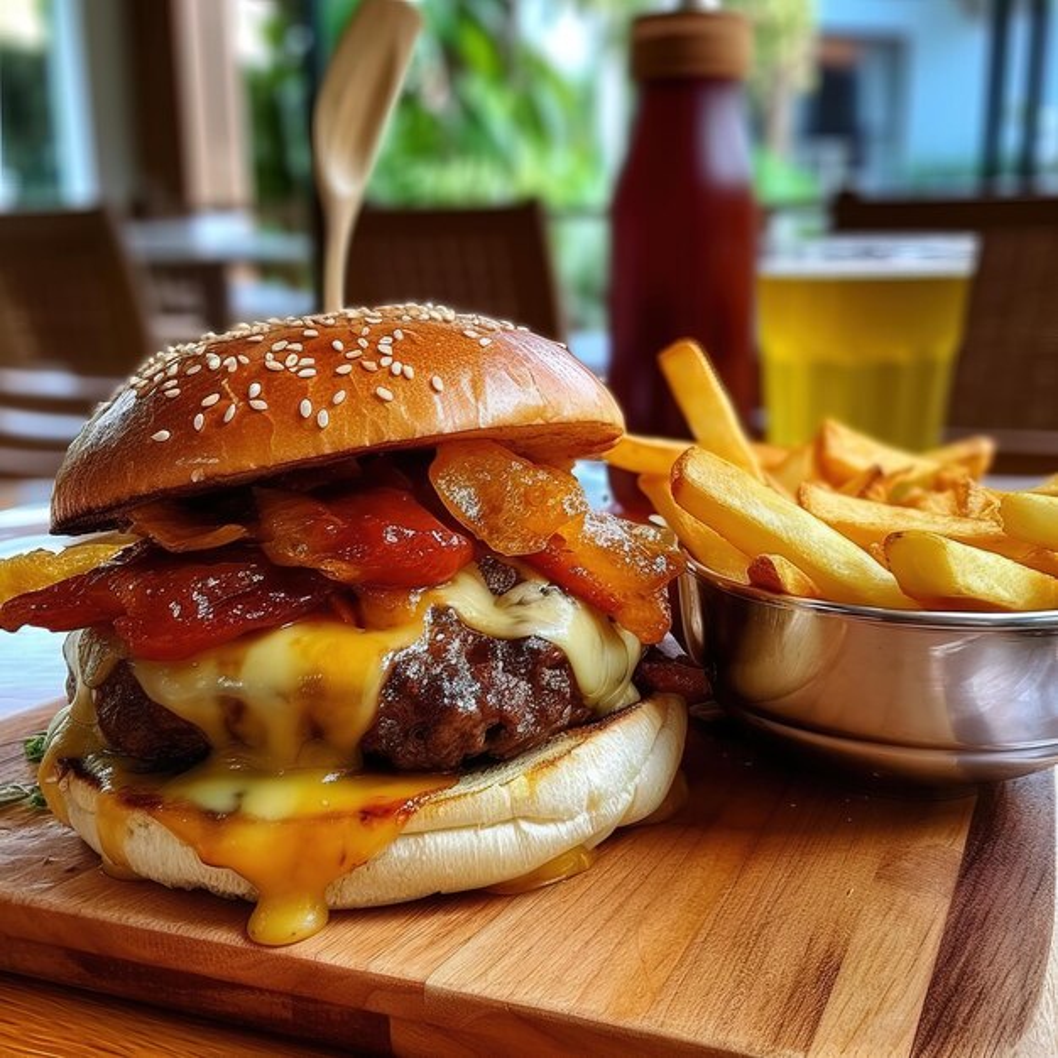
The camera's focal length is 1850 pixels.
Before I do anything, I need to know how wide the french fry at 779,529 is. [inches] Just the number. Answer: 0.4
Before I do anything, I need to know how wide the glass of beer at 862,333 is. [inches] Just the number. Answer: 3.2
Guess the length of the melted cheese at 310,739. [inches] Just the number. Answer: 4.4
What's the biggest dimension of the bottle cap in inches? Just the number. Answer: 1.5
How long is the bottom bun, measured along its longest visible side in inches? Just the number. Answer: 4.3
